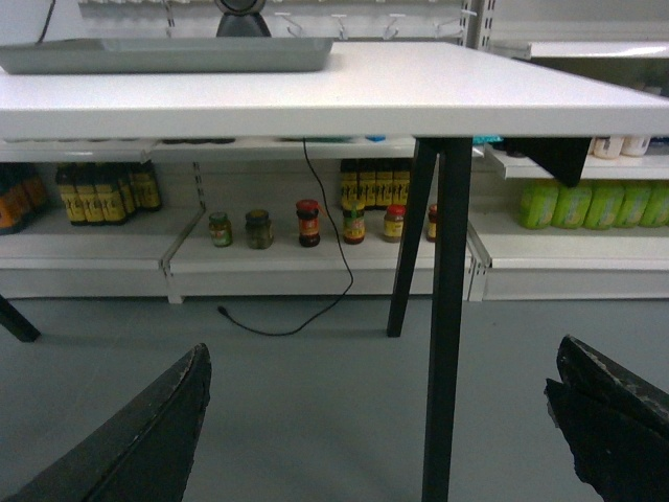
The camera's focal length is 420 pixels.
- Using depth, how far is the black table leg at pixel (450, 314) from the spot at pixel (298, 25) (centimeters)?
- 110 centimetres
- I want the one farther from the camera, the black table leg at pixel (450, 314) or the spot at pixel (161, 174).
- the spot at pixel (161, 174)
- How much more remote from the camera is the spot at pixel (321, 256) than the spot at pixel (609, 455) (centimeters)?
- 118 centimetres
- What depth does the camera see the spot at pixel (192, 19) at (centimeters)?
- 129 centimetres
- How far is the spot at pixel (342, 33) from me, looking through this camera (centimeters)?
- 130 centimetres
